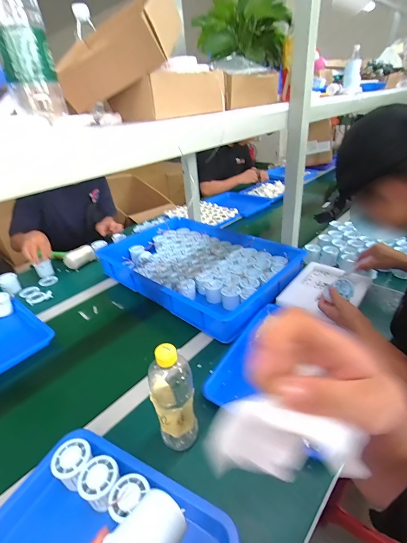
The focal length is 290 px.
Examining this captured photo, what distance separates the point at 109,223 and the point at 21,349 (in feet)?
2.127

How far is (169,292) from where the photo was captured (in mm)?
770

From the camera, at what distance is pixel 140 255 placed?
1.045 meters

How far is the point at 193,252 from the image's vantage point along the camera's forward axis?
40.81 inches

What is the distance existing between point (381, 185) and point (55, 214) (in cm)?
126.5

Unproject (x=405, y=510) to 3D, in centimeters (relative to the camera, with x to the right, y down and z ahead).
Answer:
(23.9, 28.3, 33.9)

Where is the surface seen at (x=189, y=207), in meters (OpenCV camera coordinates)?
(-0.057, -0.266, 1.189)

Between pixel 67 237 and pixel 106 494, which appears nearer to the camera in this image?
pixel 106 494

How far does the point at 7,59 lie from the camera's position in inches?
13.74

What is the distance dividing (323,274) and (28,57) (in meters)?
0.867

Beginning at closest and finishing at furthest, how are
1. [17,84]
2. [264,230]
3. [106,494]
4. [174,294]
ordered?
[17,84] → [106,494] → [174,294] → [264,230]

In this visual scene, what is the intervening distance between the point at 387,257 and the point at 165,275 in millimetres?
651

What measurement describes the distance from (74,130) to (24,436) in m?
1.067

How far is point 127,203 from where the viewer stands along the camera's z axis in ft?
6.711

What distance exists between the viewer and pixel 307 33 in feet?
2.062

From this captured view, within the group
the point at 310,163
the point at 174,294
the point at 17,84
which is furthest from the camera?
the point at 310,163

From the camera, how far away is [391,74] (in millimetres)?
1264

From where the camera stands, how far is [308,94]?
2.247 ft

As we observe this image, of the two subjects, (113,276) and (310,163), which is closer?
(113,276)

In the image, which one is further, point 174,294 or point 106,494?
point 174,294

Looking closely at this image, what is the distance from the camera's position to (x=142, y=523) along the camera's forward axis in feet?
0.829

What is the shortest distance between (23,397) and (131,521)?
1.021 m

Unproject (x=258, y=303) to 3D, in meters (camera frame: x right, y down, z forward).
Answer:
(0.161, 0.095, 0.842)
